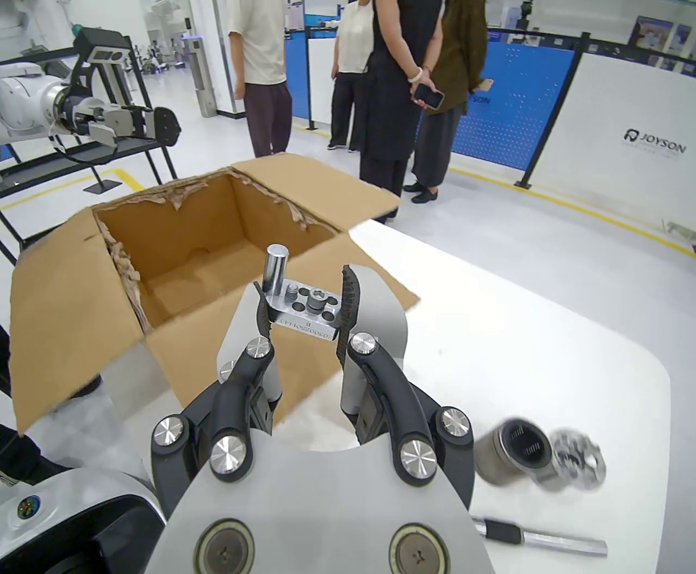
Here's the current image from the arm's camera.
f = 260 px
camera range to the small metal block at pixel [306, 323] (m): 0.12
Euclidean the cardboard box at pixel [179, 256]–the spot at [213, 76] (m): 4.73
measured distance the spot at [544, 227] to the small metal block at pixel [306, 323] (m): 2.38
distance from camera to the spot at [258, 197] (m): 0.45
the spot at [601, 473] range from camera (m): 0.21
